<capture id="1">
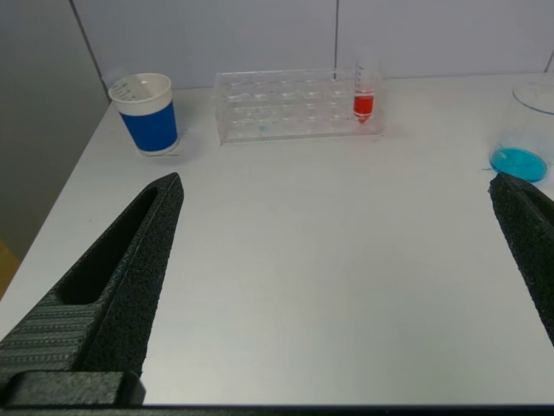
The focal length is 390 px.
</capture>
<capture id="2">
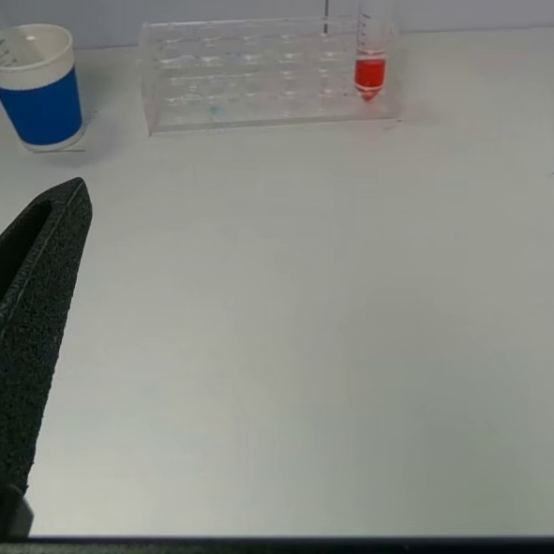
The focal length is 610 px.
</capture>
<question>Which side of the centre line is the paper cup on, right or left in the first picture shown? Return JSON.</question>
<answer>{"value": "left"}</answer>
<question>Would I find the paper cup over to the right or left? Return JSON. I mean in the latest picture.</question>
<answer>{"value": "left"}</answer>
